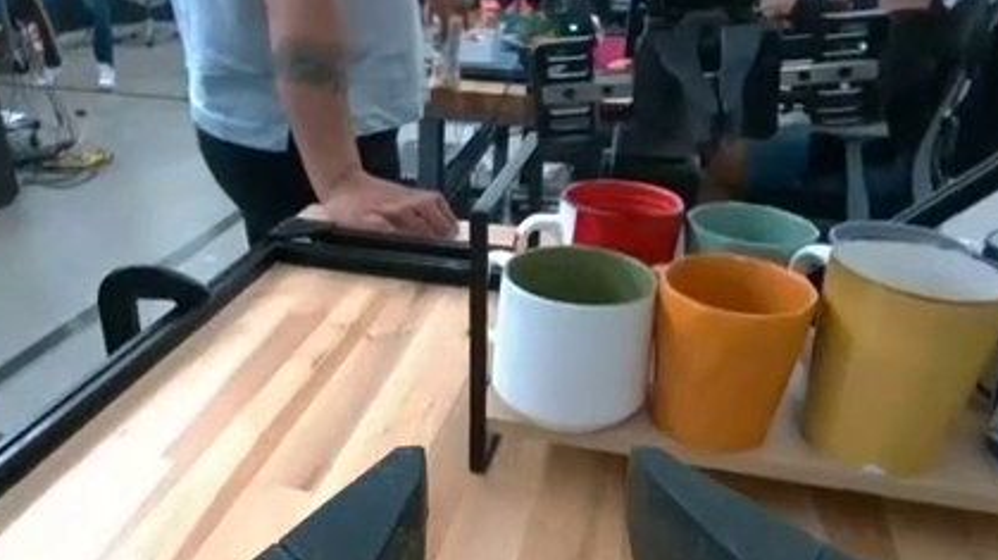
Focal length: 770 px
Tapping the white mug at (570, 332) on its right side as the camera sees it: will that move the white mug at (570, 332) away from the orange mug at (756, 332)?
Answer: yes
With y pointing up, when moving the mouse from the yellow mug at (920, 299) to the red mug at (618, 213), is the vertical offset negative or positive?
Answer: positive
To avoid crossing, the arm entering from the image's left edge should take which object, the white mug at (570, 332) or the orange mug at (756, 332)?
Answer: the white mug
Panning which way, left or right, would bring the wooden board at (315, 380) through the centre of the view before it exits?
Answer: left
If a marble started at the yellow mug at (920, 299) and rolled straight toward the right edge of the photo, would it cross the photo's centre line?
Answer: no
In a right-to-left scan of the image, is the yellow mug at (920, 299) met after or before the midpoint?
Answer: before
